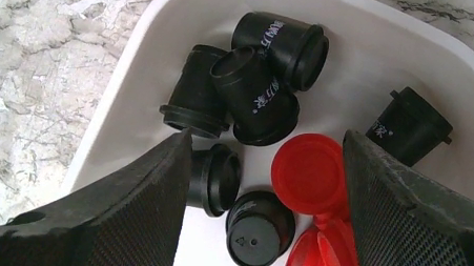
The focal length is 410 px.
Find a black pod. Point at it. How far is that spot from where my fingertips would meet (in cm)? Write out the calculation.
Where the fingertips would meet: at (257, 143), depth ≈ 14.9 cm
Black pod: at (295, 46), depth ≈ 19.8 cm
Ahead = object depth − fingertip depth = 19.8 − 14.9 = 4.9 cm
Right of the fingertips ≈ 1.6 cm
Down from the fingertips ≈ -4.0 cm
Distance = √(ahead² + right² + down²) = √(4.9² + 1.6² + (-4.0)²) = 6.5 cm
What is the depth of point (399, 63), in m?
0.21
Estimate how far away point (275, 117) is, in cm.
19.6
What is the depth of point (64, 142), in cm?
24.1
